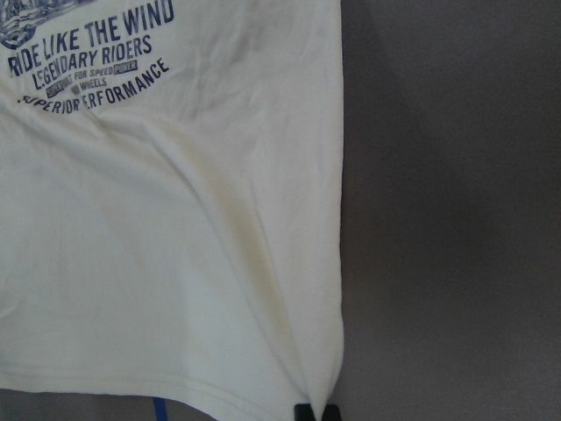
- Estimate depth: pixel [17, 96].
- Pixel [17, 96] sits about 318 millimetres away.
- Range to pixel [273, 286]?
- Looks like 234 millimetres.
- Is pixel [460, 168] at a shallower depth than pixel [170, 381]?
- yep
